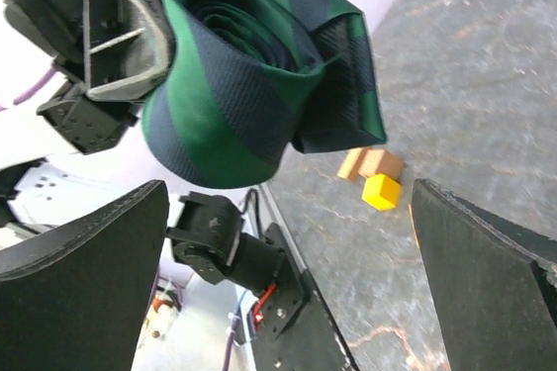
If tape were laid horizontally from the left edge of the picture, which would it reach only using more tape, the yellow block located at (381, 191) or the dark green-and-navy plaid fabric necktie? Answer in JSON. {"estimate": "the yellow block"}
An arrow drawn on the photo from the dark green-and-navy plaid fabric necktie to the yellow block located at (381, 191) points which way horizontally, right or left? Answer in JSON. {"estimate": "right"}
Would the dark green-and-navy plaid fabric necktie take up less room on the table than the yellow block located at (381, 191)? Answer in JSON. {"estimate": "no"}
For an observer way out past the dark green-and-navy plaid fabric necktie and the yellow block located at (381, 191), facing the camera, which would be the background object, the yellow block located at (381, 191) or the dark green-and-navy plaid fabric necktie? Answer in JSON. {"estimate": "the dark green-and-navy plaid fabric necktie"}
